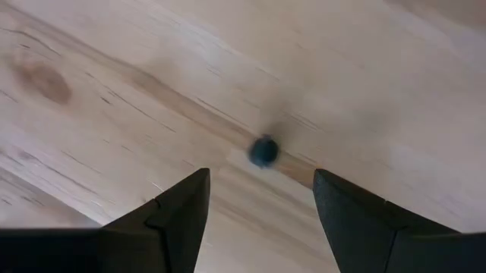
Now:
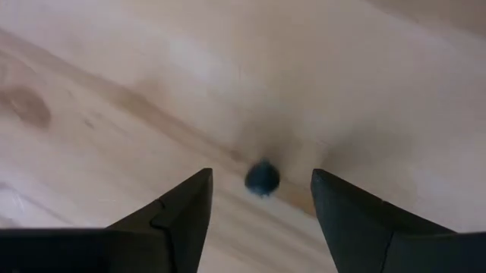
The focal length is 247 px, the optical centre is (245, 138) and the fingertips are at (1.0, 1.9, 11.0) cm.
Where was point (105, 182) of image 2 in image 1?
[120, 154]
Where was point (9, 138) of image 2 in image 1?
[32, 113]
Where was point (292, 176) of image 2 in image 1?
[291, 150]
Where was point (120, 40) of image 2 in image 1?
[133, 22]
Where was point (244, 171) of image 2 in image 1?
[247, 145]
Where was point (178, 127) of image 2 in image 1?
[187, 104]
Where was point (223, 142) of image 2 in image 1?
[229, 120]
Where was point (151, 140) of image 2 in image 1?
[163, 117]
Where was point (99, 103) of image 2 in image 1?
[114, 81]
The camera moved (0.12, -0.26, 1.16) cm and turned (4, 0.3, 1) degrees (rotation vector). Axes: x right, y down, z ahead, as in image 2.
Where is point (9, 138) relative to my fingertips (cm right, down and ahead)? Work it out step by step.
Same point in image 1: (32, 113)
Lens distortion: small
With the camera's turn undone = (32, 113) rotated by (-4, -0.3, -1) degrees = (30, 134)
Disparity in x = 30 - 9 = 21 px
Pixels from centre = 30 - 245 = -215 px
Depth = (focal length * move right - pixels from centre * move ahead) / disparity = (247 * 0.12 - (-215) * 1.16) / 21 = (29.64 - (-249.4)) / 21 = 279.04 / 21 = 13.3 cm
Right of the camera ~ -12.9 cm
Down from the camera ~ 0.0 cm
From the fingertips = (right, down, depth) - fingertips = (-12.9, 0.0, 13.3) - (1.0, 1.9, 11.0) = (-13.9, -1.9, 2.3) cm
Would closing now pinch that exact spot? no
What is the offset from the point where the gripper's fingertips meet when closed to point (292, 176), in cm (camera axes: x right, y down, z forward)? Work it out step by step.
Same point in image 1: (291, 150)
Lens distortion: small
With the camera's turn undone = (291, 150) rotated by (-4, -0.3, -1) degrees = (290, 167)
Disparity in y = 167 - 176 = -9 px, too small to triangulate
Depth by eye ~ 11.4 cm
Right of the camera = (x - centre x) * depth / focal length = (292 - 245) * 11.4 / 247 = 2.2 cm
Down from the camera = (y - centre y) * depth / focal length = (176 - 138) * 11.4 / 247 = 1.8 cm
From the fingertips = (right, down, depth) - fingertips = (2.2, 1.8, 11.4) - (1.0, 1.9, 11.0) = (1.2, -0.1, 0.4) cm
Would closing now pinch that exact spot? yes
